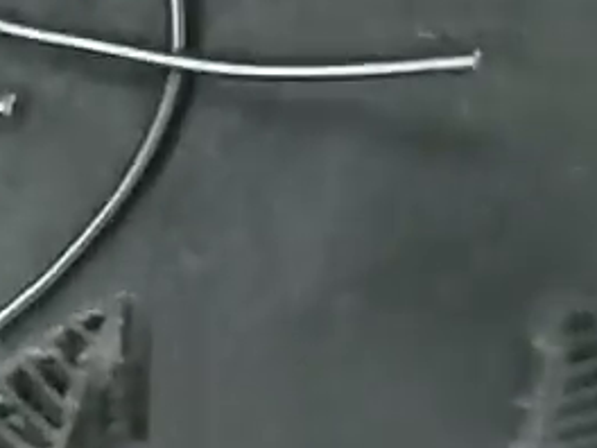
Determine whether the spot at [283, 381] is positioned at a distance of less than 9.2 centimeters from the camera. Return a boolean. false
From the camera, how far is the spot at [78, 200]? ~18.0 centimeters
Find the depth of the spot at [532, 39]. ~18.7 centimeters
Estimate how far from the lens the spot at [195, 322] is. ~18.4 centimeters
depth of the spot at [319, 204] ~18.5 centimeters
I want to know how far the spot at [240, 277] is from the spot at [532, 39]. ~6.7 centimeters
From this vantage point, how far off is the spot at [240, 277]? ~18.4 centimeters
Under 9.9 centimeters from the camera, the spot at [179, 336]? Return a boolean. false
